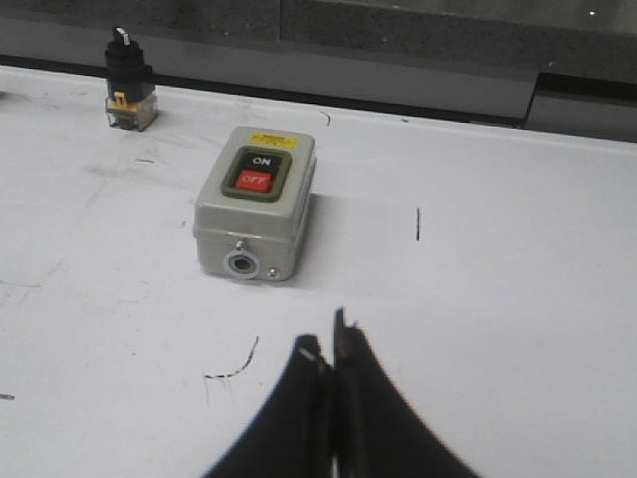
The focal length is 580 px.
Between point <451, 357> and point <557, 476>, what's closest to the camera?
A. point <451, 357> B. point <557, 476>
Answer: B
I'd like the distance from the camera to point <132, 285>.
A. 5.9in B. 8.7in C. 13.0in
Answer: C
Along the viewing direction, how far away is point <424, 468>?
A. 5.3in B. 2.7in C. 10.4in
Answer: B
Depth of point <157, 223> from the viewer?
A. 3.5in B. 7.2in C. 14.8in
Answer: C
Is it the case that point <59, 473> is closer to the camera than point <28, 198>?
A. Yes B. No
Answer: A
